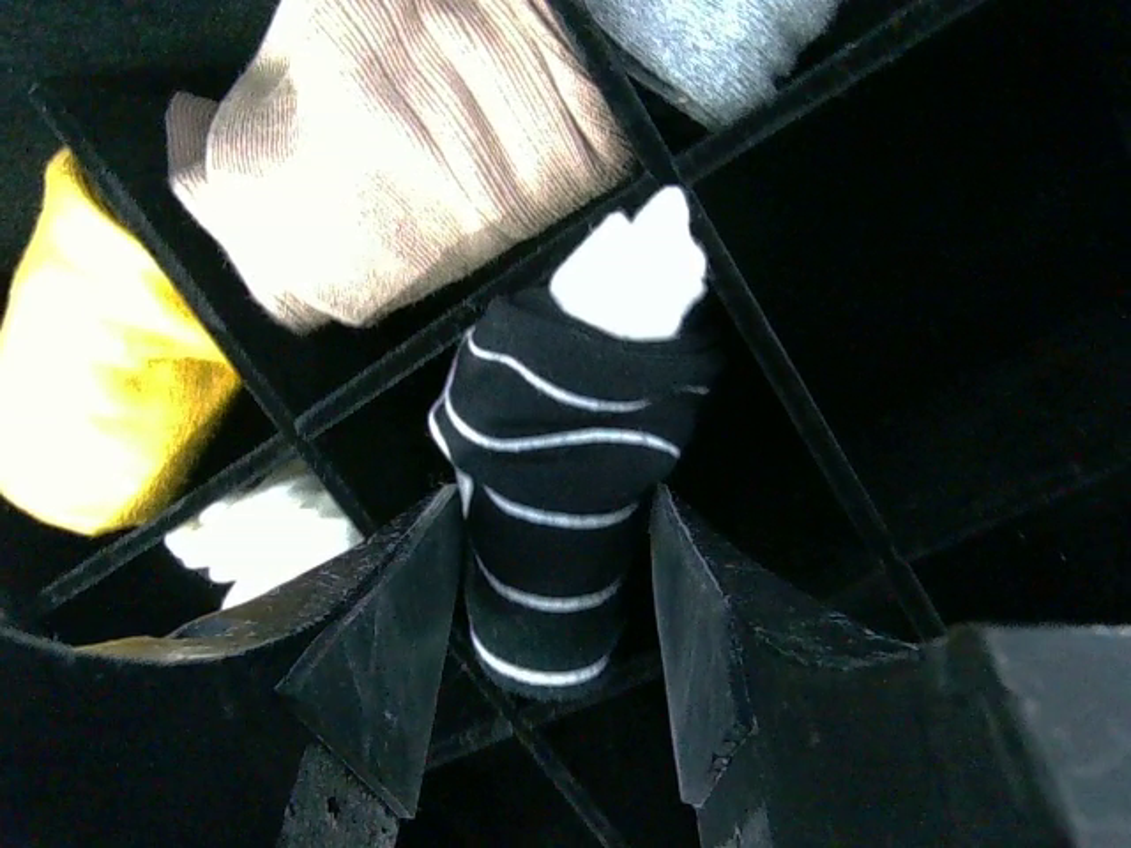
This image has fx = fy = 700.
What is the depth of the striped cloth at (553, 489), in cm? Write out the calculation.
Real size ≈ 4.2 cm
Endpoints: (440, 447), (644, 523)
Apparent size = sqrt((644 - 440)^2 + (523 - 447)^2) = 218 px
Depth = focal length * real size / apparent size = 700 * 4.2 / 218 = 13.5 cm
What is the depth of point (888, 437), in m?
0.155
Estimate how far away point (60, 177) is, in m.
0.130
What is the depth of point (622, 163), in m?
0.128
